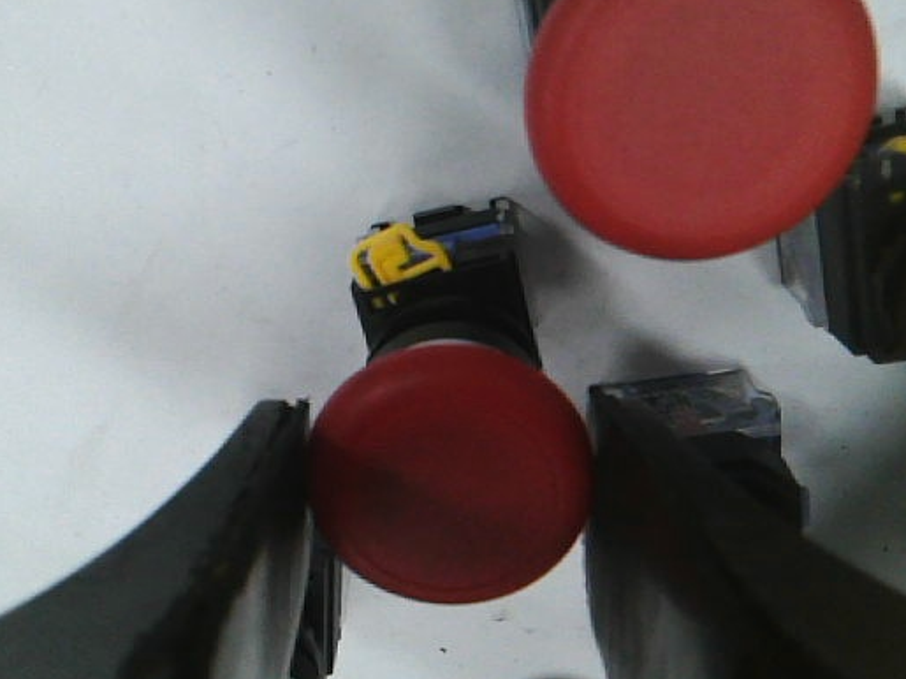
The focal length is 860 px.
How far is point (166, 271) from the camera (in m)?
0.185
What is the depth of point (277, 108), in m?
0.172
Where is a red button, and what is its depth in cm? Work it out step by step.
Position in the image: (702, 80)
Edge pixels: (526, 85), (875, 85)
Size in pixels = 875 − 526 = 349 px
Physical size ≈ 3.8 cm
Depth = focal length × physical size ÷ size in pixels = 860 × 3.8 ÷ 349 = 9.4 cm
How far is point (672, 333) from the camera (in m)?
0.189
